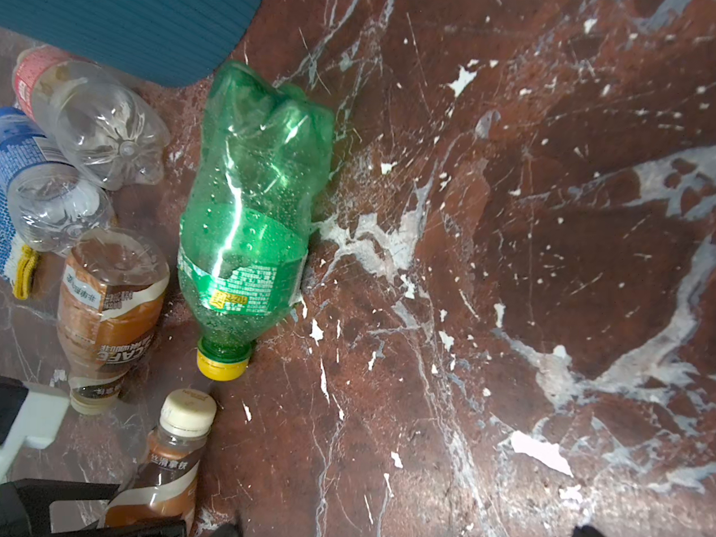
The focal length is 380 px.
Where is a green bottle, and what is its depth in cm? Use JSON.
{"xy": [266, 131], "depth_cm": 15.7}
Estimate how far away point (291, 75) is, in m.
0.221
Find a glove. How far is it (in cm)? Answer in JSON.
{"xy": [5, 252], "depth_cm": 43.7}
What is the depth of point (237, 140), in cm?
15.7
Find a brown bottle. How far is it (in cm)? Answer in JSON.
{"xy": [115, 277], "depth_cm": 24.4}
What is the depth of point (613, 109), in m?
0.145
